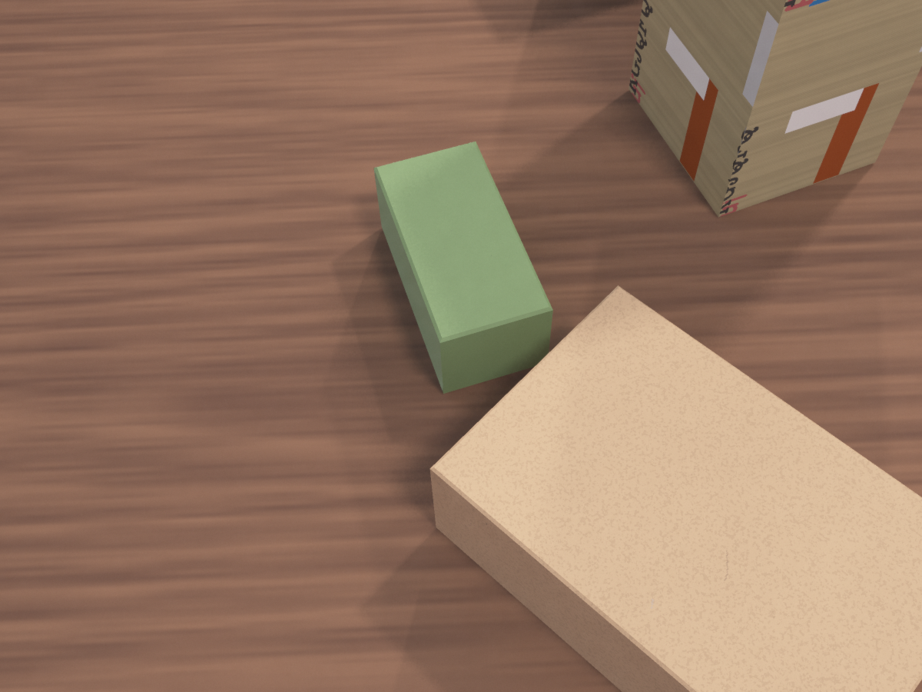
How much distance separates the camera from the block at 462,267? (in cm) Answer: 31 centimetres
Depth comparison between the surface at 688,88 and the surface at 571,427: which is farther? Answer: the surface at 688,88
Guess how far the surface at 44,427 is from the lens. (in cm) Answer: 32 centimetres
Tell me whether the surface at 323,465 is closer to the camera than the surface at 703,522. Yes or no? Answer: no
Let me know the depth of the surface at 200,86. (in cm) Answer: 40 centimetres
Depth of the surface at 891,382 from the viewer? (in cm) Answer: 33 centimetres
